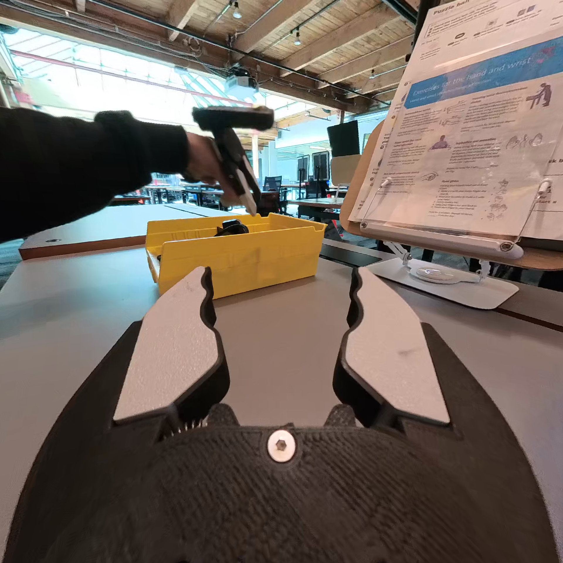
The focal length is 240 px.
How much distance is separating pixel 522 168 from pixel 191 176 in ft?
1.565

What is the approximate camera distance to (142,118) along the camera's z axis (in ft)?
16.338

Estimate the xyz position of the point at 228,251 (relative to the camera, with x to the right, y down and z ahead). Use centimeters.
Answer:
(-7.9, -4.5, 35.2)

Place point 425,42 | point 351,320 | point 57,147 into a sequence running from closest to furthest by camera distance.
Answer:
point 351,320 → point 57,147 → point 425,42

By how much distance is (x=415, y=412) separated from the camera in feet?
0.197

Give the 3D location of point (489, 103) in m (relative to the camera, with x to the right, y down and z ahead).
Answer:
(0.300, -0.256, 0.340)

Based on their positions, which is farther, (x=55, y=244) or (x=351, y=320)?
(x=55, y=244)

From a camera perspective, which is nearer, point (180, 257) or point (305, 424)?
point (305, 424)

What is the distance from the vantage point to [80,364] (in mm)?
242

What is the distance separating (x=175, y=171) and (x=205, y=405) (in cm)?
41.5

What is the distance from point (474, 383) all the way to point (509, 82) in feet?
1.583

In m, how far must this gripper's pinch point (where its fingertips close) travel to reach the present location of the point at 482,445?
0.111

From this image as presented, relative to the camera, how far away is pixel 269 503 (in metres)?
0.042

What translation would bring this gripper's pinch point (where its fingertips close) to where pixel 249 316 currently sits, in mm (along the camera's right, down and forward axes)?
(-44, 57, 185)

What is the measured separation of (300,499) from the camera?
43 mm

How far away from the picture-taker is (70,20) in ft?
10.999

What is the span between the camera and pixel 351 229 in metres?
0.451

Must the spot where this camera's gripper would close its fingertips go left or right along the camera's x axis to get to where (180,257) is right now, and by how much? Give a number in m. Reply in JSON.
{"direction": "left", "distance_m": 0.136}

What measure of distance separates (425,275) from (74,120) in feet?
1.936

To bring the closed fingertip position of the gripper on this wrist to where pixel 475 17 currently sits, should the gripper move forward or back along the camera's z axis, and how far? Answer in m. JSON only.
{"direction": "forward", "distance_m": 0.249}

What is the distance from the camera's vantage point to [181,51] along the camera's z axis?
4157 mm

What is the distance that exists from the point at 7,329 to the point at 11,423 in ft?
0.613

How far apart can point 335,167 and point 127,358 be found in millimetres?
2259

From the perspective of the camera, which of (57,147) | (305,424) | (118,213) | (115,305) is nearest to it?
(305,424)

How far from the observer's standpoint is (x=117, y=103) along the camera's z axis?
15.489 feet

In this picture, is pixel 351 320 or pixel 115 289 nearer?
pixel 351 320

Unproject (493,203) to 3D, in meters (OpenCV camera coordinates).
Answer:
(0.279, -0.102, 0.311)
